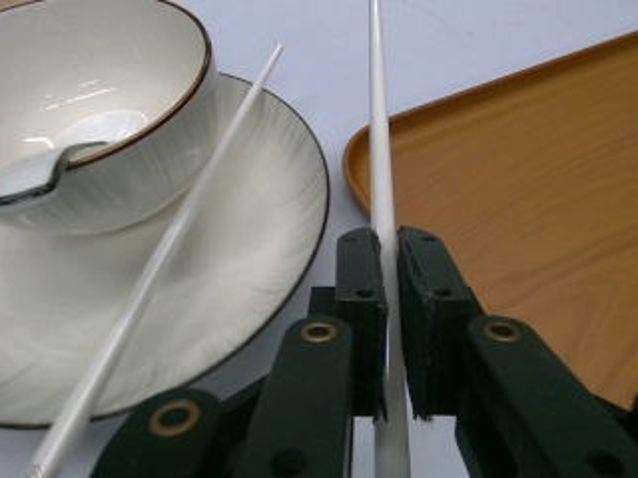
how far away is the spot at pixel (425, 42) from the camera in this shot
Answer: 11.5 in from the camera.
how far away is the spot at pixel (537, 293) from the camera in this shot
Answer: 7.0 in from the camera.
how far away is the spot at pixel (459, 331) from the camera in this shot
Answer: 3.0 in from the camera.
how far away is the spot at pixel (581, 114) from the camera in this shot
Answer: 9.5 in from the camera.
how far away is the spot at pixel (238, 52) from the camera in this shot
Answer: 11.5 in from the camera.
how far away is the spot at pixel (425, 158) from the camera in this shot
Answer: 8.9 in from the camera.
